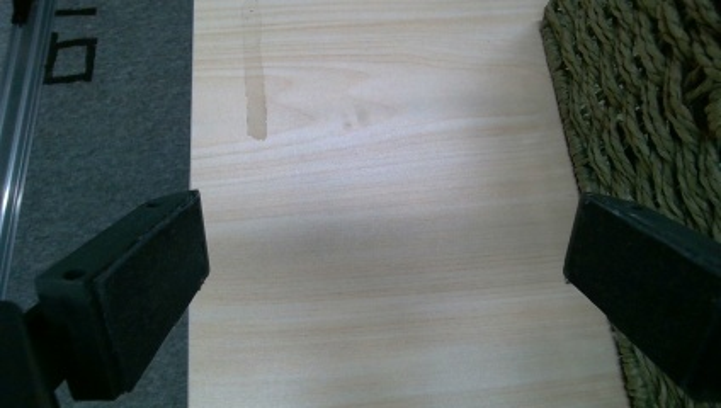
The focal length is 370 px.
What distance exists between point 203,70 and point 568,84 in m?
0.182

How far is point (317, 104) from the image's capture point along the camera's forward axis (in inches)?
7.25

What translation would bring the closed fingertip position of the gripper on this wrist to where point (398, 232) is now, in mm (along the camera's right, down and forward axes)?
(8, 11, 58)

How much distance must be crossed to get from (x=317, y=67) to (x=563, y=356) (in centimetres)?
17.8

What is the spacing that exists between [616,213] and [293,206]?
0.414 feet

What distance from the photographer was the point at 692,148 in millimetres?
120

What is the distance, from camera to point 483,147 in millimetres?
181

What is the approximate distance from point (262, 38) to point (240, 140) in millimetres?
59

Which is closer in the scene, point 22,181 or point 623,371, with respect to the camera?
point 623,371

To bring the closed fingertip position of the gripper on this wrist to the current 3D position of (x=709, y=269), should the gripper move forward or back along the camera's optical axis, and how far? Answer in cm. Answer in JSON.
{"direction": "back", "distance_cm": 5.1}

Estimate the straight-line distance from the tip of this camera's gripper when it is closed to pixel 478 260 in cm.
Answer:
7.5

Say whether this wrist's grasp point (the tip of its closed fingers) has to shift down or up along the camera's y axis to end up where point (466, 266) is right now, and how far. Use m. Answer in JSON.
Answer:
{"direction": "down", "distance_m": 0.026}

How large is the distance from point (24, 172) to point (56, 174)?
0.071 metres

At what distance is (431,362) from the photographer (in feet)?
0.512

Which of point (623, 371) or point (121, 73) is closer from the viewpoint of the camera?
point (623, 371)

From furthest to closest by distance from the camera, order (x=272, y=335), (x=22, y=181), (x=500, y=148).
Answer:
(x=22, y=181) > (x=500, y=148) > (x=272, y=335)

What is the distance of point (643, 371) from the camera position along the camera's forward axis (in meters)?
0.146

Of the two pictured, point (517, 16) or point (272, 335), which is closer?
point (272, 335)

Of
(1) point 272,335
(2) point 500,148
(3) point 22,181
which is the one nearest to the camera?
(1) point 272,335

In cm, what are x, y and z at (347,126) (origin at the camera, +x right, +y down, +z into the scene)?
(-0.6, -3.8, 18.2)

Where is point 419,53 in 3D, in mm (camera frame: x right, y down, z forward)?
(31, -79, 193)

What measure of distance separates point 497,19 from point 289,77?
0.117m

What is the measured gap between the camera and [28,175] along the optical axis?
0.812m

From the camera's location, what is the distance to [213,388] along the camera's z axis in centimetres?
15.1

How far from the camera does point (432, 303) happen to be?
0.162 metres

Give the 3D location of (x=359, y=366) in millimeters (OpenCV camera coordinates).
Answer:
(0, 68, 155)

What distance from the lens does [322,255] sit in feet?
0.544
